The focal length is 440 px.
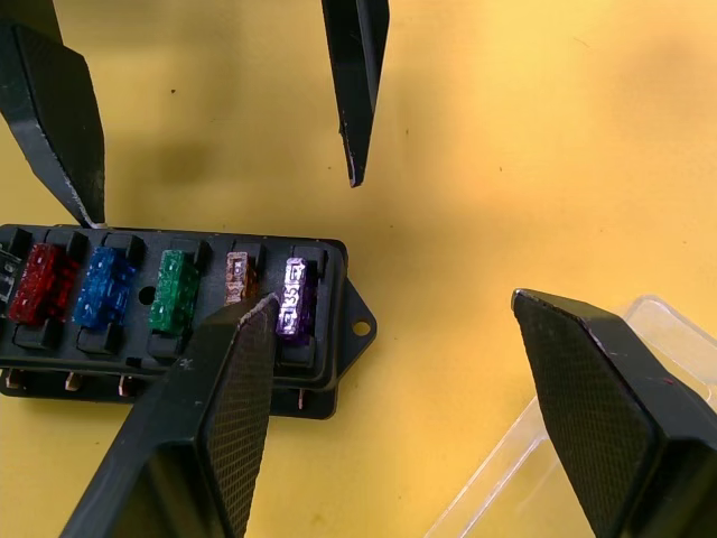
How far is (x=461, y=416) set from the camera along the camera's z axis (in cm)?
12.6

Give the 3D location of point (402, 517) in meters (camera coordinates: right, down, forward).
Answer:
(0.012, 0.068, 0.119)

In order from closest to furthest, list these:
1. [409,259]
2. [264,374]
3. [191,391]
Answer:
[191,391], [264,374], [409,259]

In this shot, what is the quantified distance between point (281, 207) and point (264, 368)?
0.069m

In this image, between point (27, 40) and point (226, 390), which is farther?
point (27, 40)

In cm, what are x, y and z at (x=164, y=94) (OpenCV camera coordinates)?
(-7.1, -6.2, 15.9)

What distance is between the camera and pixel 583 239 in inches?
5.76

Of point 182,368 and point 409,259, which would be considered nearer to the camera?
point 182,368

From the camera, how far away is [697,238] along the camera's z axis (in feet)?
0.476

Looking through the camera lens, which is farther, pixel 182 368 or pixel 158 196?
pixel 158 196

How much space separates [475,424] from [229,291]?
0.254ft

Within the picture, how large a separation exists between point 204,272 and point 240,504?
64 millimetres

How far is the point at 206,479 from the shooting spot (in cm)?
6.1

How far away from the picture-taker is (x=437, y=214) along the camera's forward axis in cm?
15.0

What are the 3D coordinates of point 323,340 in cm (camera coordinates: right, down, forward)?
(-0.9, 1.9, 11.1)

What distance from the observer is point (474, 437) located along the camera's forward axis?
12.4 centimetres

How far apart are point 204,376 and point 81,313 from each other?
6.2cm

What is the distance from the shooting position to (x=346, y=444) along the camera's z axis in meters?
0.125

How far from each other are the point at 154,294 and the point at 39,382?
0.142 ft

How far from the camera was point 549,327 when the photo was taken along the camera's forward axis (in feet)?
0.282

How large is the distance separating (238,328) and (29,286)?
0.072 m

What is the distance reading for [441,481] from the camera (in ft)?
0.396

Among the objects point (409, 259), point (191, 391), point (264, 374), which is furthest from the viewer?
point (409, 259)
